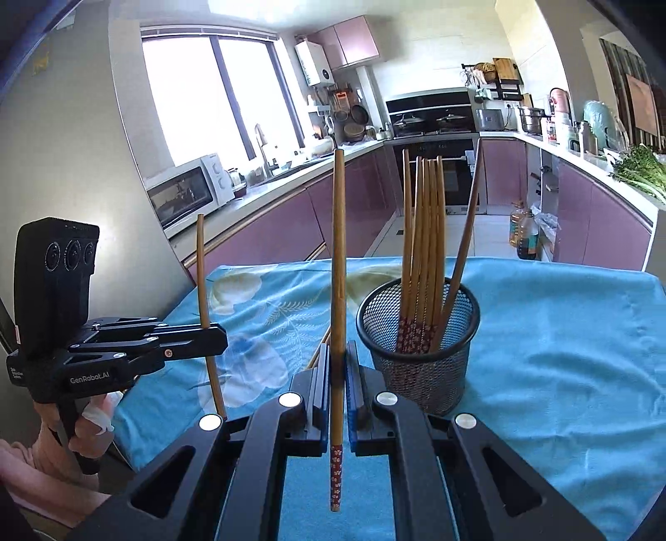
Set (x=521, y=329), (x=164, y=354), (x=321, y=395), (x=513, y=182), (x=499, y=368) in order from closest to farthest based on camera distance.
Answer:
(x=321, y=395)
(x=164, y=354)
(x=499, y=368)
(x=521, y=329)
(x=513, y=182)

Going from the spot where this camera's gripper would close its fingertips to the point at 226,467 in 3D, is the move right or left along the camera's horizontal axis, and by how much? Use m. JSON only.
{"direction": "left", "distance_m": 0.034}

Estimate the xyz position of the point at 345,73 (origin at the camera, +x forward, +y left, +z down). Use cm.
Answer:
(209.4, -13.2, -239.4)

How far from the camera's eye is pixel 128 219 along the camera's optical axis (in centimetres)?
42.5

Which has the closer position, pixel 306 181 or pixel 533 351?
pixel 533 351

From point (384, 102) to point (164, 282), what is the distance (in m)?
2.751

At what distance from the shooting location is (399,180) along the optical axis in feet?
7.309

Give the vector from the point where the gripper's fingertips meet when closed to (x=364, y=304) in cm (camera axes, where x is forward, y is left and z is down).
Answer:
(6.8, -2.2, -2.5)

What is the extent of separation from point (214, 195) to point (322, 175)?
1.996 feet

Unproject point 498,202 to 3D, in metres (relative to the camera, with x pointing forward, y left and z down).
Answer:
(1.895, -1.510, -0.794)

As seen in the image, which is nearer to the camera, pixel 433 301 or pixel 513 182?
pixel 433 301

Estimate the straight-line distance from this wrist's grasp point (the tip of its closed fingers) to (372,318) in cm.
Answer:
7.8

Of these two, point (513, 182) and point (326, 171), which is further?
point (513, 182)

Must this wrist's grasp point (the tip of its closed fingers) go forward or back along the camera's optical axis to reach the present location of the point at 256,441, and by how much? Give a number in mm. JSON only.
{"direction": "back", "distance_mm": 70}

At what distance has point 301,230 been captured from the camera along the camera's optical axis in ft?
3.786

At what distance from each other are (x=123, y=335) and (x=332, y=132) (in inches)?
98.72

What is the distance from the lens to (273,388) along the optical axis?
26.8 centimetres

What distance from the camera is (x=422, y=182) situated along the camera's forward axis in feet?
0.644

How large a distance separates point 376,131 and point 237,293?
258.2 cm

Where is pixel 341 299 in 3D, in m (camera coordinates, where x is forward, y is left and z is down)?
(0.106, -0.003, 0.005)

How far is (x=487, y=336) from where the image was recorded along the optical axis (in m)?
0.235

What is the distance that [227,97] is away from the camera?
134.7 centimetres

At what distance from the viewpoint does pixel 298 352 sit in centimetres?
30.8

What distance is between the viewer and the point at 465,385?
200mm

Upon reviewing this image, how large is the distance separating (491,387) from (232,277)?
500 mm

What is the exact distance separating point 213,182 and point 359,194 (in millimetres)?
1091

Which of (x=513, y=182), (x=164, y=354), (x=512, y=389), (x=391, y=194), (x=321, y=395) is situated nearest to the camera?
(x=321, y=395)
